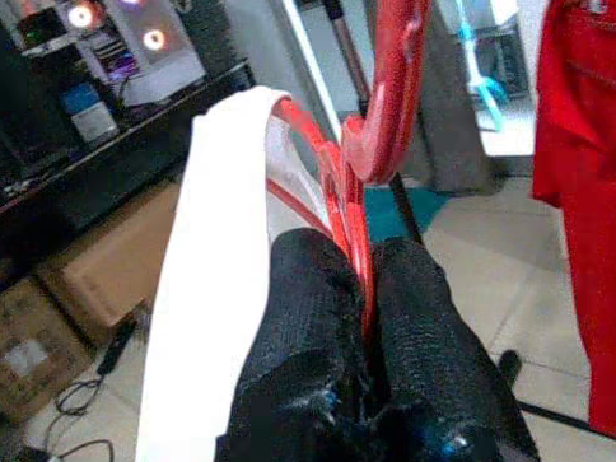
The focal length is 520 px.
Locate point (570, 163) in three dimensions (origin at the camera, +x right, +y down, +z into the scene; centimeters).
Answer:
(30.7, -7.9, 59.1)

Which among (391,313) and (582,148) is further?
(582,148)

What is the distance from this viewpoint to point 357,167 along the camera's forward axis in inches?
3.21

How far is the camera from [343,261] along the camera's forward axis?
0.082m

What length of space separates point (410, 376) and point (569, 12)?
0.569 m

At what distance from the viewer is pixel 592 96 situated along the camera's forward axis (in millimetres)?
521

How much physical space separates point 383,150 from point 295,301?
0.94 inches

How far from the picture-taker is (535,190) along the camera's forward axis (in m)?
0.715

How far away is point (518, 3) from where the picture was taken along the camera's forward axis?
91.9 cm

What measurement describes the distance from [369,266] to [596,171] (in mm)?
555

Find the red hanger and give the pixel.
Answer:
(376, 149)

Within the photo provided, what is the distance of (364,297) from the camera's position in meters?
0.076

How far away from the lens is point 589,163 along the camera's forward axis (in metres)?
0.547

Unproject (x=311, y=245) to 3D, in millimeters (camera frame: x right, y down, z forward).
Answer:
(1, 2, 84)

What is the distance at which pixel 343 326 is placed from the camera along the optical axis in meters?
0.067

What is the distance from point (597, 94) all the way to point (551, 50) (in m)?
0.075
